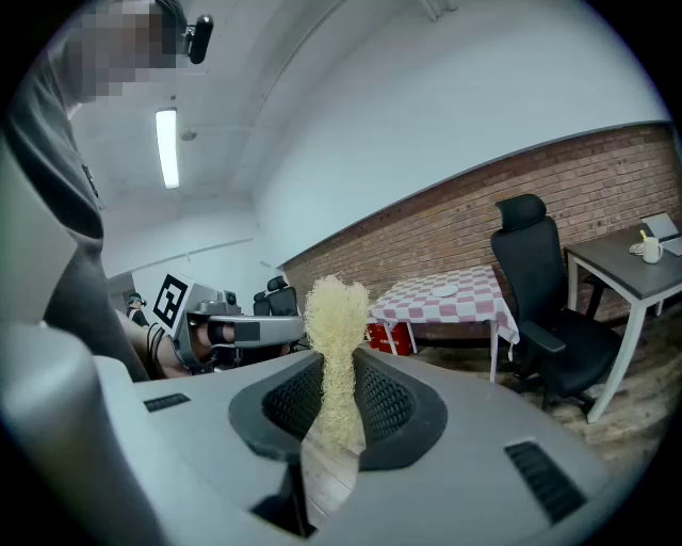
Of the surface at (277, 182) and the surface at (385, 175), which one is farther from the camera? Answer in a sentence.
In terms of distance to the camera, between the surface at (385, 175) and the surface at (277, 182) the larger belongs to the surface at (277, 182).

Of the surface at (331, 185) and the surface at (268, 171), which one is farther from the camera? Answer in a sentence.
In terms of distance to the camera, between the surface at (268, 171) and the surface at (331, 185) the larger belongs to the surface at (268, 171).

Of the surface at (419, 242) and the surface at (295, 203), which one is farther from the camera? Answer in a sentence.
In terms of distance to the camera, between the surface at (295, 203) and the surface at (419, 242) the larger belongs to the surface at (295, 203).

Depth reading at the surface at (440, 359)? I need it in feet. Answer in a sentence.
By my estimate, the surface at (440, 359) is 4 feet from the camera.

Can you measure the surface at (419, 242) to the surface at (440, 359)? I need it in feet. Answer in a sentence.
The estimated distance from the surface at (440, 359) to the surface at (419, 242) is 4 feet.

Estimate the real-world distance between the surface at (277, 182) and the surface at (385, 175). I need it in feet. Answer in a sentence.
The surface at (385, 175) lies at a distance from the surface at (277, 182) of about 6 feet.

